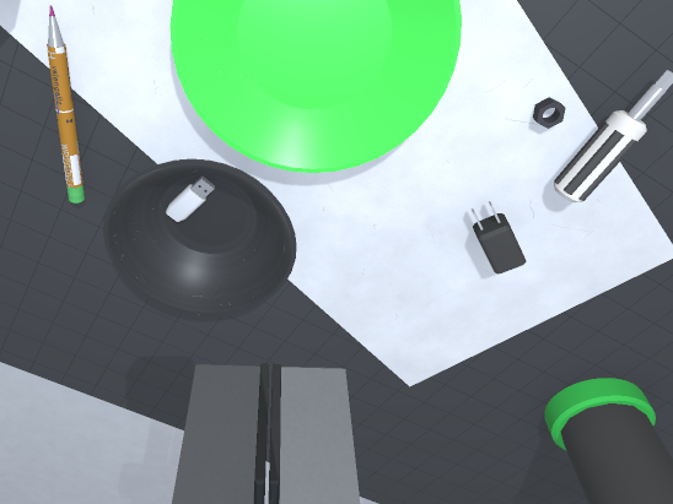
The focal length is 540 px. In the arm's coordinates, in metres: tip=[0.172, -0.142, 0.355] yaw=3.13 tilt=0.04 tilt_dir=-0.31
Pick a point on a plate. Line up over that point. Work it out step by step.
Plate: at (316, 36)
Where the gripper would land: (298, 32)
Gap right in the image ≈ 0.011 m
Gap up in the image ≈ -0.002 m
Image right, in the arm's axes = (cos(yaw), sin(yaw)) = (cos(3.13), sin(3.13)) = (-1.000, 0.012)
Image up, in the arm's axes = (-sin(yaw), cos(yaw)) = (-0.012, -1.000)
Move = gap right * image right + gap up * image up = 0.011 * (-1.000, 0.012) + (-0.002) * (-0.012, -1.000) = (-0.011, 0.002) m
New position = tip + move = (0.172, -0.142) + (-0.011, 0.002) = (0.161, -0.140) m
Length of the move = sqrt((-0.011)^2 + 0.002^2) = 0.011 m
Lined up before the move (within 0.02 m)? 0.011 < 0.02, so yes
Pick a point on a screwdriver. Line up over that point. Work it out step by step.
Screwdriver: at (608, 145)
Where the gripper would land: (298, 32)
Gap right in the image ≈ 0.198 m
Gap up in the image ≈ -0.056 m
Image right, in the arm's axes = (cos(yaw), sin(yaw)) = (cos(3.13), sin(3.13)) = (-1.000, 0.012)
Image up, in the arm's axes = (-sin(yaw), cos(yaw)) = (-0.012, -1.000)
Move = gap right * image right + gap up * image up = 0.198 * (-1.000, 0.012) + (-0.056) * (-0.012, -1.000) = (-0.197, 0.058) m
New position = tip + move = (0.172, -0.142) + (-0.197, 0.058) = (-0.025, -0.084) m
Length of the move = sqrt((-0.197)^2 + 0.058^2) = 0.205 m
Lined up before the move (within 0.02 m)? 0.205 >= 0.02, so no
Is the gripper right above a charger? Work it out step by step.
Charger: at (499, 242)
Where the gripper would land: (298, 32)
Gap right in the image ≈ 0.150 m
Gap up in the image ≈ -0.135 m
Image right, in the arm's axes = (cos(yaw), sin(yaw)) = (cos(3.13), sin(3.13)) = (-1.000, 0.012)
Image up, in the arm's axes = (-sin(yaw), cos(yaw)) = (-0.012, -1.000)
Move = gap right * image right + gap up * image up = 0.150 * (-1.000, 0.012) + (-0.135) * (-0.012, -1.000) = (-0.148, 0.137) m
New position = tip + move = (0.172, -0.142) + (-0.148, 0.137) = (0.024, -0.005) m
Length of the move = sqrt((-0.148)^2 + 0.137^2) = 0.202 m
Lined up (within 0.02 m)? 0.202 >= 0.02, so no
